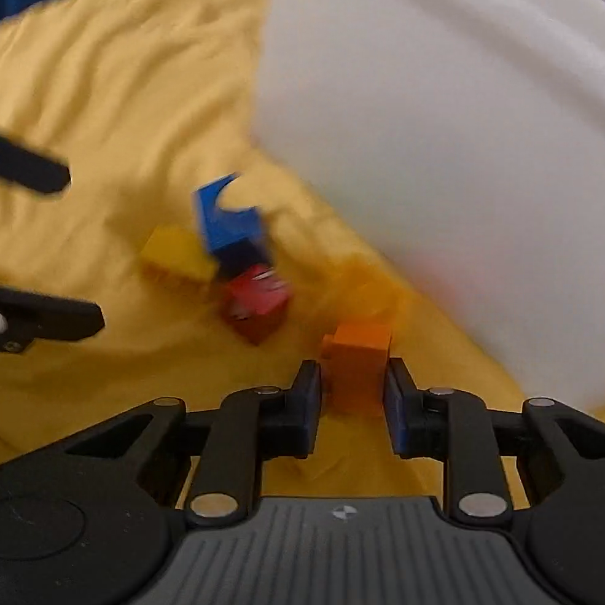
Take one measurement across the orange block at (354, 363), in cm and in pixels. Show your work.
Physical size ~ 3.0 cm
Edge pixels: (352, 415), (356, 320)
Size in the image = sqrt((356 - 352)**2 + (415 - 320)**2) = 95 px
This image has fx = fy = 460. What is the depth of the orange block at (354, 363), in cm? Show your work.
Distance = focal length * physical size / size in the image = 460 * 3.0 / 95 = 14.5 cm
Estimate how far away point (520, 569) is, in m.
0.045
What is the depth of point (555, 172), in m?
0.141
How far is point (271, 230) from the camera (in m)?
0.211
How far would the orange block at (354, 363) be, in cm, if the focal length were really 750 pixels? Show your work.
Distance = focal length * physical size / size in the image = 750 * 3.0 / 95 = 23.7 cm
